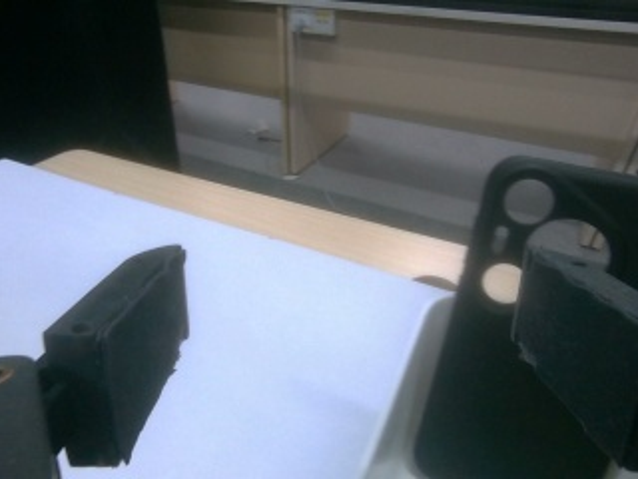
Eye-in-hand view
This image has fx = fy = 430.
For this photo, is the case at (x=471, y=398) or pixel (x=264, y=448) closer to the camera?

the case at (x=471, y=398)

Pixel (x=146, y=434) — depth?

roughly 253 millimeters

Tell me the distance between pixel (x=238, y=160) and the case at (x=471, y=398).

roughly 1923 millimeters

